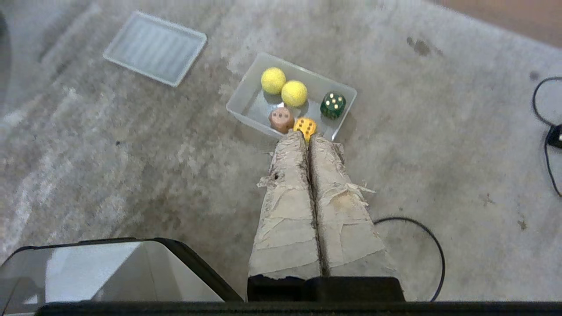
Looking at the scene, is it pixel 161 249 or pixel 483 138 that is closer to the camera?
pixel 161 249

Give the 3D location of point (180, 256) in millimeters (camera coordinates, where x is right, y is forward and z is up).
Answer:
(-154, 429, -148)

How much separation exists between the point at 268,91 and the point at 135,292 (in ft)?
1.706

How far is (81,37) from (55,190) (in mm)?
490

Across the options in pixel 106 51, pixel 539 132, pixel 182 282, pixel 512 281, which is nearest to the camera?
pixel 182 282

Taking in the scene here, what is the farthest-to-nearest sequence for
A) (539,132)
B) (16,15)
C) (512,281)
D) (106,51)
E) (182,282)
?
(16,15)
(106,51)
(539,132)
(512,281)
(182,282)

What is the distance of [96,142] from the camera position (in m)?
0.769

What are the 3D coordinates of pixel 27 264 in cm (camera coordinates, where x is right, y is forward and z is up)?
(-39.3, 43.6, -16.4)

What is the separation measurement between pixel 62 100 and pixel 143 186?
0.389 m

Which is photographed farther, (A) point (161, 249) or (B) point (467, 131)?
(B) point (467, 131)

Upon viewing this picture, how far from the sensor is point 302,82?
72.2 centimetres

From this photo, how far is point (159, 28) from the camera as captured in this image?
2.821 ft

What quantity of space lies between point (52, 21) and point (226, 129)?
0.726 m

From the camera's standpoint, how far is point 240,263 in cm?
64.7

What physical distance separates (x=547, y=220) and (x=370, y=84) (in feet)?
1.655

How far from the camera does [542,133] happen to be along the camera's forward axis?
0.678 m

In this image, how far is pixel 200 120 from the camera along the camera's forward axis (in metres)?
0.759

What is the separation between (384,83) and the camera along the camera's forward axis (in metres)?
0.744

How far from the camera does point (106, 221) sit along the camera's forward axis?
70.3 centimetres

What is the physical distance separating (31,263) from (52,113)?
1.795 feet

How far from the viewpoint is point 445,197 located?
65.1 centimetres

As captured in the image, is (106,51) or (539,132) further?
(106,51)

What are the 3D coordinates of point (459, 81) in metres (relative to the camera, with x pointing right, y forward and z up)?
(0.463, 0.729, 0.202)
